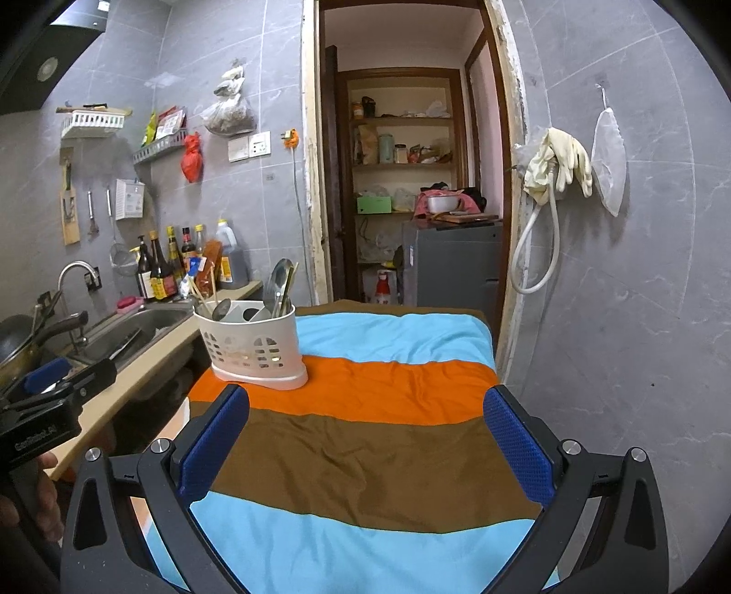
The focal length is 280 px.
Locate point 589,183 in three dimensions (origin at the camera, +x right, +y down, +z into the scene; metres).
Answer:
(0.547, -0.293, 0.463)

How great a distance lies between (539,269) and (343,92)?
6.100 feet

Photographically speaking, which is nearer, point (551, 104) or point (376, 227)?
point (551, 104)

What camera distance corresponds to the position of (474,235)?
1214 millimetres

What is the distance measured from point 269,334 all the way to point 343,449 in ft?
0.617

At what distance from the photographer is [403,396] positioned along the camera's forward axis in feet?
1.315

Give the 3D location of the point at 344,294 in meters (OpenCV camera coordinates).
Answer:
(-0.113, -0.066, 1.701)

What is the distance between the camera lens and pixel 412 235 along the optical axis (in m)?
1.327

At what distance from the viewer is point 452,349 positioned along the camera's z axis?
0.505m

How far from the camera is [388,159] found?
192.6 cm

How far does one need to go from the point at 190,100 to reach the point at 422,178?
1.722 meters

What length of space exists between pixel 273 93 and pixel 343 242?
976 millimetres

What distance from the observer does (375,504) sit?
226 millimetres

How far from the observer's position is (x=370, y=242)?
85.47 inches

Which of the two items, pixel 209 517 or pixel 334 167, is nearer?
pixel 209 517

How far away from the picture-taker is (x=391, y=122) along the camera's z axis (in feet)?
6.012

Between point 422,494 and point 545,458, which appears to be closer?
point 545,458

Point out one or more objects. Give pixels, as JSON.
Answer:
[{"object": "grey wall", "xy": [617, 297]}]
